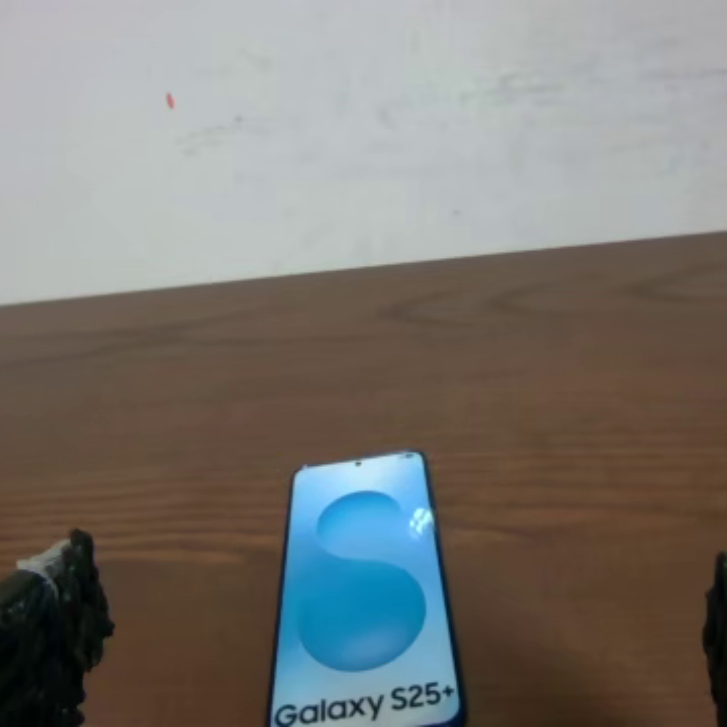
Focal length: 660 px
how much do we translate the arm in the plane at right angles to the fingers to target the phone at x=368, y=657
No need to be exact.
2cm left, then 15cm down
